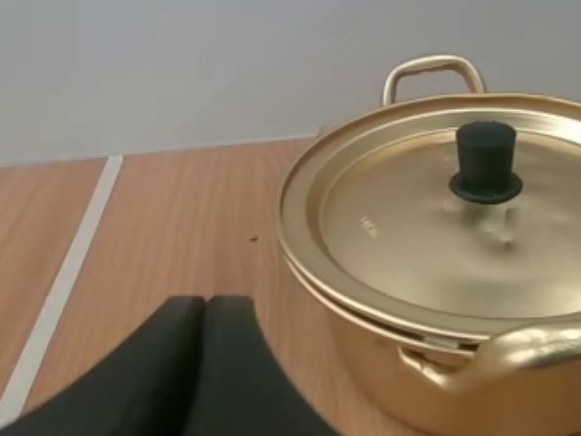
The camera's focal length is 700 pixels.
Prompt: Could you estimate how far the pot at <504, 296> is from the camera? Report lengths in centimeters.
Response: Roughly 23 centimeters from the viewpoint.

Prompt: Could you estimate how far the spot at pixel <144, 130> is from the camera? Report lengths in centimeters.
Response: Roughly 49 centimeters from the viewpoint.

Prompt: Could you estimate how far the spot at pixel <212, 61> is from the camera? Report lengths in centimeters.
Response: Roughly 46 centimeters from the viewpoint.

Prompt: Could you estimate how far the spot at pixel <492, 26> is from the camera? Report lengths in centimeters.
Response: Roughly 45 centimeters from the viewpoint.

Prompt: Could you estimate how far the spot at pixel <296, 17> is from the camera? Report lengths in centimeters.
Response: Roughly 44 centimeters from the viewpoint.

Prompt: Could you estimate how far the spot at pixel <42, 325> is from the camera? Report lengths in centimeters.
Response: Roughly 36 centimeters from the viewpoint.

